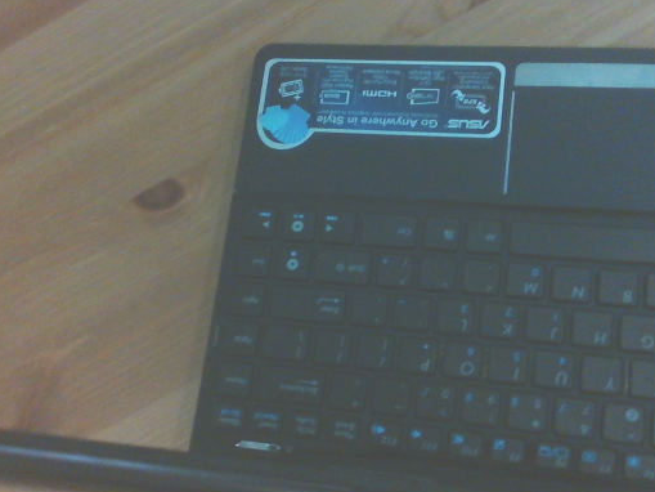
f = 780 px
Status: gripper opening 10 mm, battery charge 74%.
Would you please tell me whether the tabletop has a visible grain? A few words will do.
Yes, it does.
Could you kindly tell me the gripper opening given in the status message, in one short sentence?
The gripper opening is 10 mm.
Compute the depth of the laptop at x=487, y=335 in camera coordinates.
The scene depth at the laptop at x=487, y=335 is 31.5 cm.
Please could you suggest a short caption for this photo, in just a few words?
Upside-down view of a black laptop keyboard
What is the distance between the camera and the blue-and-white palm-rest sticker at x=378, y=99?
The blue-and-white palm-rest sticker at x=378, y=99 is at a depth of 34.7 cm.
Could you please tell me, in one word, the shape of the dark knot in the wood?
Oval
